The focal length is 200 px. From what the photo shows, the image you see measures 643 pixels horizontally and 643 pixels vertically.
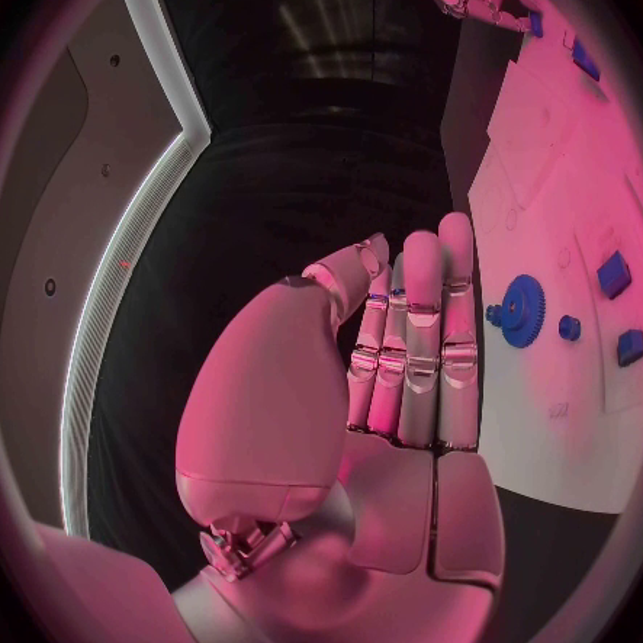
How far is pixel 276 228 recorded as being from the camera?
84.5 cm

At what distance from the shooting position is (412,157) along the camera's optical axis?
31.35 inches

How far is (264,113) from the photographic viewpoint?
1.122 metres

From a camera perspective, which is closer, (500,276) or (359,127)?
(500,276)

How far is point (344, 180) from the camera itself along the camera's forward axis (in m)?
0.837

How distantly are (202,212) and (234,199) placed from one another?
0.830ft

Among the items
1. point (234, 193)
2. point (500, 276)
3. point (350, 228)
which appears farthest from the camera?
point (234, 193)

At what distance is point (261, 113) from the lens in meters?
1.125

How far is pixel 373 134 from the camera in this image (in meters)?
0.889

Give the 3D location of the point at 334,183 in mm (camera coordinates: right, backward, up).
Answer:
(59, -845, 521)

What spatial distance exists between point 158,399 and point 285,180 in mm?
1116

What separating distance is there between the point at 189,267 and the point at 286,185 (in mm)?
633

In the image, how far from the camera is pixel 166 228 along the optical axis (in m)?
1.114

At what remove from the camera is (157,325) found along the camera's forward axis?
2.893 ft

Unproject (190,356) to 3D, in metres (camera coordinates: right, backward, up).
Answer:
(-0.596, -0.785, -0.129)

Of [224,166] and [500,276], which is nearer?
[500,276]

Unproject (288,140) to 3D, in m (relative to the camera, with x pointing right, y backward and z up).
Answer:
(-0.217, -1.033, 0.912)

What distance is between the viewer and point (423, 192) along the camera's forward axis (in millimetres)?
735

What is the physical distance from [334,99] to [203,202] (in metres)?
0.987

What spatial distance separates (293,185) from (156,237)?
3.694ft

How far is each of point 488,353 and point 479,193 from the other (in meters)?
0.234

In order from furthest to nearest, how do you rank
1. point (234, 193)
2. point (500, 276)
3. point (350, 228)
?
point (234, 193)
point (350, 228)
point (500, 276)
